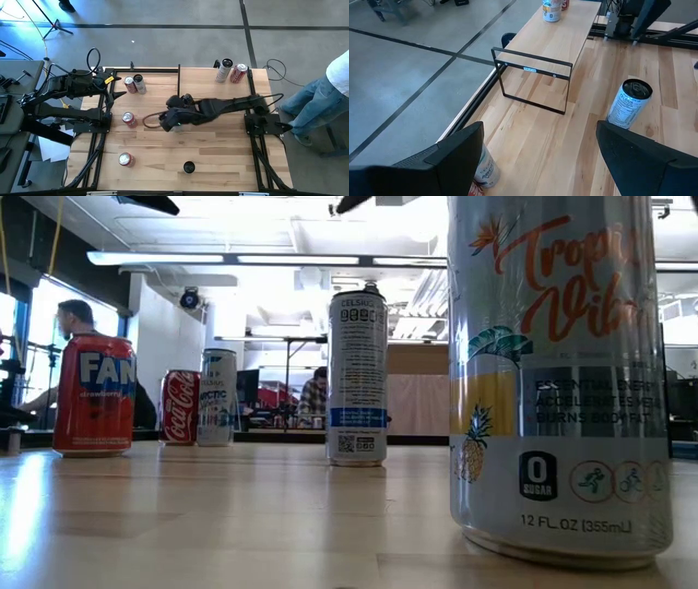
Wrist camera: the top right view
Q: Is the tall silver-and-blue can at (x=628, y=103) on the left or right of the gripper as seen in the photo?
A: right
Q: What is the depth value of the tall silver-and-blue can at (x=628, y=103)? No need to be exact.
A: roughly 14 inches
